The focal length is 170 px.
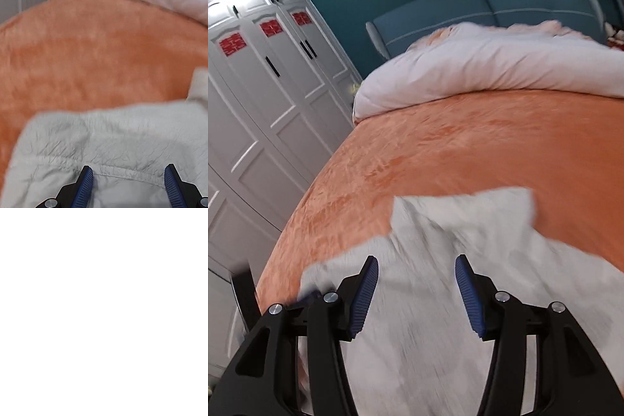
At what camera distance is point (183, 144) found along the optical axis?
0.152 metres

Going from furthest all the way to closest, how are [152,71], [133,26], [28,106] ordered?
[133,26]
[152,71]
[28,106]

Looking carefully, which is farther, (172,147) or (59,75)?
(59,75)

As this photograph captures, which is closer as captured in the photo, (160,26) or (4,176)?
(4,176)

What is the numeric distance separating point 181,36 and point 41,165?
0.478 metres

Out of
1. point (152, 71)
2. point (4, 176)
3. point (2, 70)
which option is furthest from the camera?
point (152, 71)

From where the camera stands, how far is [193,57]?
35.9 cm

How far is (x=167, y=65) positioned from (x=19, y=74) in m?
0.259

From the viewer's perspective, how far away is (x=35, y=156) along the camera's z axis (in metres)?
0.135

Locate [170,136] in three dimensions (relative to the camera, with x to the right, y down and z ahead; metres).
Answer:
(0.064, 0.031, 0.157)

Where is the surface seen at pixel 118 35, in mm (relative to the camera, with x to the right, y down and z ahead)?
(29, -154, 366)

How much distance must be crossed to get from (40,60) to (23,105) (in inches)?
3.80

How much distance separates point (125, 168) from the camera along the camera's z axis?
13.3 centimetres

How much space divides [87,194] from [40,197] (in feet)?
0.140

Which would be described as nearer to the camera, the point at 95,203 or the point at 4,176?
the point at 95,203

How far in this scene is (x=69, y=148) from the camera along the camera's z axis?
0.141m

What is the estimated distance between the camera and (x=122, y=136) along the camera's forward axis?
0.155 m

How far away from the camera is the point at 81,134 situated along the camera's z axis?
0.501 ft

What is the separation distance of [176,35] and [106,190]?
455 mm

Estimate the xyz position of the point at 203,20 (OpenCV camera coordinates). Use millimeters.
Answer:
(404, -378, 585)

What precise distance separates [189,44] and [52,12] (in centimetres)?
38.9

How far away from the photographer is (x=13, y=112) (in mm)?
194

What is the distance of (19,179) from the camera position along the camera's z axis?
0.122m
